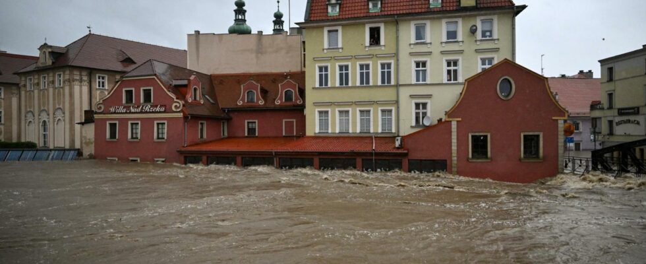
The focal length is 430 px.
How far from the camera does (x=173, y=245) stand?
11.6m

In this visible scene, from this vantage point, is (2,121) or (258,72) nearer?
(258,72)

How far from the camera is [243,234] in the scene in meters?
12.6

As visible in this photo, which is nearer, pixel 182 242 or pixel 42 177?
pixel 182 242

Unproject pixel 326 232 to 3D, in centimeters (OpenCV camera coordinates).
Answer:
(11, 301, 1283)

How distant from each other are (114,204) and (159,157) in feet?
48.8

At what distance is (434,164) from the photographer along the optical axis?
84.5ft

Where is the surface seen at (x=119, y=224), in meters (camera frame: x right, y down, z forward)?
(-6.61, 2.99, 13.91)

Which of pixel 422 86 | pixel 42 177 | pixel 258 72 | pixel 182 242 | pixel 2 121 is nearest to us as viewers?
pixel 182 242

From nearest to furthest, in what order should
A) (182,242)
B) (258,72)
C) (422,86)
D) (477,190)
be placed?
(182,242) → (477,190) → (422,86) → (258,72)

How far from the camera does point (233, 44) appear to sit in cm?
4059

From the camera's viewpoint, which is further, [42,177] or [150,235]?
[42,177]

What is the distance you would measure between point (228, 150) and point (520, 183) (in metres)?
18.7

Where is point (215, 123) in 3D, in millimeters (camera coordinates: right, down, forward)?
(-8763, -674, 35000)

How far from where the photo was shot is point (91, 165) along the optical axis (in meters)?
30.3

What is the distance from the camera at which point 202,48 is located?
134 ft

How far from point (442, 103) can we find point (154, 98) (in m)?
20.9

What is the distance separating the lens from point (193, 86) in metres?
33.0

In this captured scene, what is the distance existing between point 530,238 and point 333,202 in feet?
24.4

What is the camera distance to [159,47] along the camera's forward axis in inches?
2143

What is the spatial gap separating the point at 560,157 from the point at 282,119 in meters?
20.2

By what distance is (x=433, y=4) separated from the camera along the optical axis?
2970cm

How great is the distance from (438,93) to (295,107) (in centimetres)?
1130
